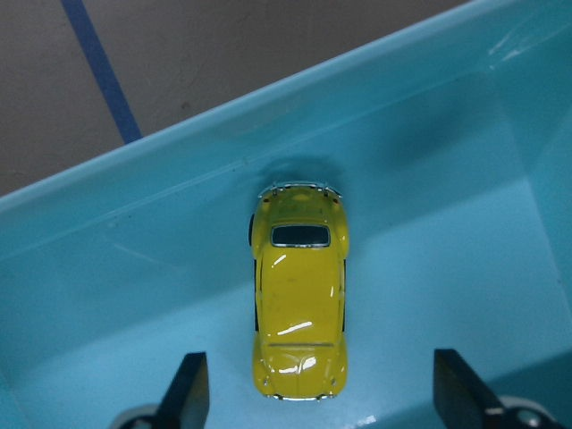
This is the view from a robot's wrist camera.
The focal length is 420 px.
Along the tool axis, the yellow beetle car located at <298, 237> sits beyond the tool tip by 0.025 meters.
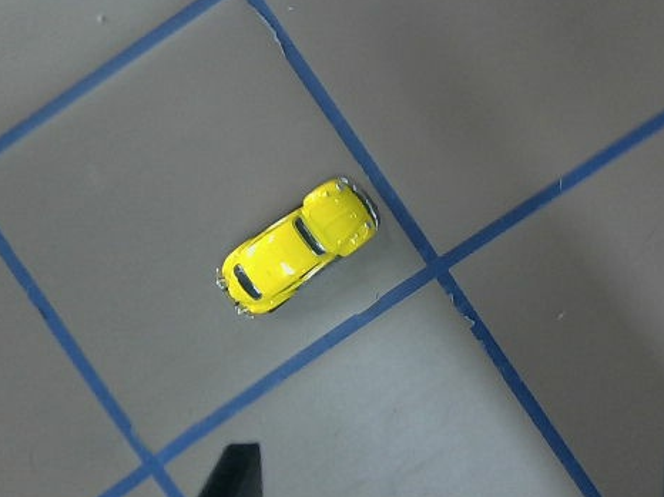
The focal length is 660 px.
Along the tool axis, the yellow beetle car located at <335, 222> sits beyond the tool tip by 0.265 meters.
